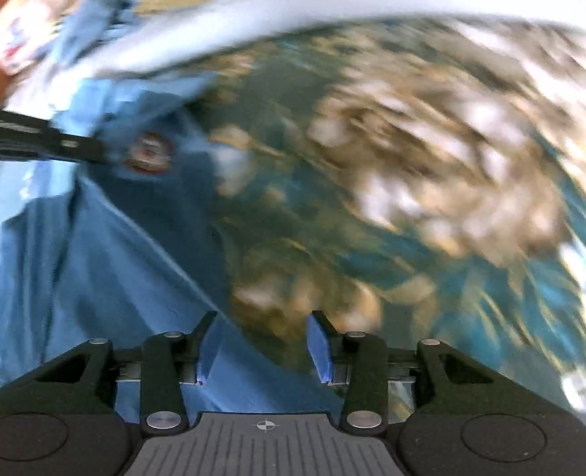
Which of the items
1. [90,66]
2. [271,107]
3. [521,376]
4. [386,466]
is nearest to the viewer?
[386,466]

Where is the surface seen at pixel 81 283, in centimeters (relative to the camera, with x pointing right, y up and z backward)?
(-22.1, -4.8, -30.4)

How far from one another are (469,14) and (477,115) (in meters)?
0.157

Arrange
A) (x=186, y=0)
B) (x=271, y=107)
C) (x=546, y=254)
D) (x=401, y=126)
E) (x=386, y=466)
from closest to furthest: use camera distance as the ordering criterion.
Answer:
1. (x=386, y=466)
2. (x=546, y=254)
3. (x=401, y=126)
4. (x=271, y=107)
5. (x=186, y=0)

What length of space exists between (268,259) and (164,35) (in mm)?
365

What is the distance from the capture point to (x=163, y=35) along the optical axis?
38.8 centimetres

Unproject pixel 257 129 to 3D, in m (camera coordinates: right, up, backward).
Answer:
(-0.033, 0.103, -0.309)

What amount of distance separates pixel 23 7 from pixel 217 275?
48.69 inches

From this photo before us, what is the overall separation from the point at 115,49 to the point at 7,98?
885 millimetres

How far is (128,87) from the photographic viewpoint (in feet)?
1.223

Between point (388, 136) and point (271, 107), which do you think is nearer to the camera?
point (388, 136)

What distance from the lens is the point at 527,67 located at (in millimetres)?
236

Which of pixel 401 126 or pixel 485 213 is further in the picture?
pixel 401 126

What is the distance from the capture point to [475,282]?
0.634 ft

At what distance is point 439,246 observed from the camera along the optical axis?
0.211 metres

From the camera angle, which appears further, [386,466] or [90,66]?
[90,66]

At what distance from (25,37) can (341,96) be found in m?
1.217

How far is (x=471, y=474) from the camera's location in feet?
0.124

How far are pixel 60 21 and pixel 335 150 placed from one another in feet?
3.771

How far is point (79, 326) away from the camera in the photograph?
0.279m

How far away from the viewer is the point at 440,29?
0.285 metres

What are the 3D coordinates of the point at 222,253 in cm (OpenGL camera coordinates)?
(-5.6, -1.2, -26.5)

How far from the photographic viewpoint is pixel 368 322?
20.7 cm
